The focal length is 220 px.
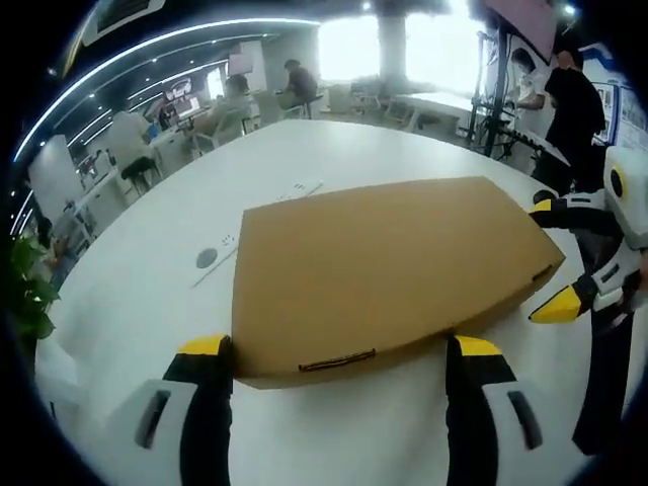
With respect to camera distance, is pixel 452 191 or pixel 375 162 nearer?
pixel 452 191

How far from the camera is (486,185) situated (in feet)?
0.674

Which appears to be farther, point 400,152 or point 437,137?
point 437,137

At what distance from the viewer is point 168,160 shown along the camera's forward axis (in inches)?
73.52

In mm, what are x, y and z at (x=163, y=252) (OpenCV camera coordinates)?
(-319, 10, 306)

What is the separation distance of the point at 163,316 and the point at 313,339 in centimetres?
25.6

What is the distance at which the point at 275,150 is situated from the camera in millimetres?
577

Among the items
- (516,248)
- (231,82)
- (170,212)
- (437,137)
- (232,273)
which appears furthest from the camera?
(437,137)

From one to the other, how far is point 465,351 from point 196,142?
267.8 cm

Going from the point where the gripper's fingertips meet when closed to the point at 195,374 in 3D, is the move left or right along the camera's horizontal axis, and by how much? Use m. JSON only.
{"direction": "left", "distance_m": 0.055}

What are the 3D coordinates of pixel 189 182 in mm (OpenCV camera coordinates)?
(-424, -188, 503)

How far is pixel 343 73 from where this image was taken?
3293mm

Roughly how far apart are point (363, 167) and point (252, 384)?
0.442 meters

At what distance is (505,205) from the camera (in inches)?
7.06

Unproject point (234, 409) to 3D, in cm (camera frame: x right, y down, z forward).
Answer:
(-9.7, 15.8, 14.6)

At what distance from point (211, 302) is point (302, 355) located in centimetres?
19.2

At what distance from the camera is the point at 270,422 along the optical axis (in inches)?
5.53

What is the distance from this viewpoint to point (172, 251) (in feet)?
1.000

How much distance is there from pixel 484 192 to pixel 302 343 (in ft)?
0.777

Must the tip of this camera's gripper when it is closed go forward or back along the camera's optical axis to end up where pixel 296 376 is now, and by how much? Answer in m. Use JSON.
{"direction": "back", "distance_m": 0.021}

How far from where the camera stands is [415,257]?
0.465ft

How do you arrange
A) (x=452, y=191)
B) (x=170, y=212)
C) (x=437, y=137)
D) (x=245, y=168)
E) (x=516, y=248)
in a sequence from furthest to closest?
(x=437, y=137)
(x=245, y=168)
(x=170, y=212)
(x=452, y=191)
(x=516, y=248)

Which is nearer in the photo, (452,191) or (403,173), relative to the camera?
(452,191)

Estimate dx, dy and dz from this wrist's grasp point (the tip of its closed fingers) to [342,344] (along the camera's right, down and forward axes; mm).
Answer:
(7, 1, -18)

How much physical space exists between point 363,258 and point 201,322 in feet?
0.696

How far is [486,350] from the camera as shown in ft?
0.255

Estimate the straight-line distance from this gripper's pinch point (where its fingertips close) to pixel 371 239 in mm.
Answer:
72
